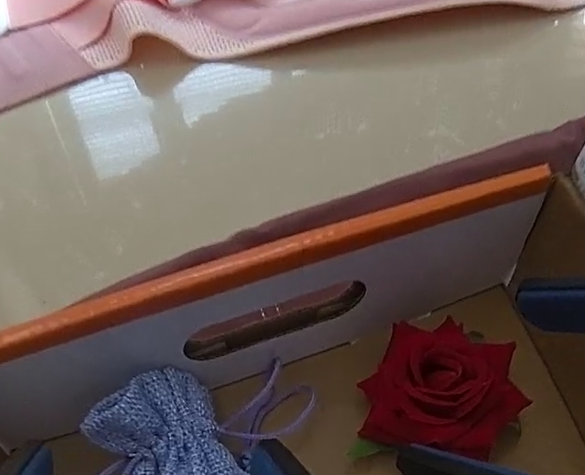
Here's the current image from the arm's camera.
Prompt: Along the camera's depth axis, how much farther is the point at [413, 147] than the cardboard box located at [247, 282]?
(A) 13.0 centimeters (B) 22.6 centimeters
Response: A

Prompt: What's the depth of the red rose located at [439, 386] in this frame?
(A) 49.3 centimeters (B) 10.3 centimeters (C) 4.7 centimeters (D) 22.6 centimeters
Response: D

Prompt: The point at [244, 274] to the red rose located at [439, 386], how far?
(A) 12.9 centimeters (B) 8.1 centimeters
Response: B

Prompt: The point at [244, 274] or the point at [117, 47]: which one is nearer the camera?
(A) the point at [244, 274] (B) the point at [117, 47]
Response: A

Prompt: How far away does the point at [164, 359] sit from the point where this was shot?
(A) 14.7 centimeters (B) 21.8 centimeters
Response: B

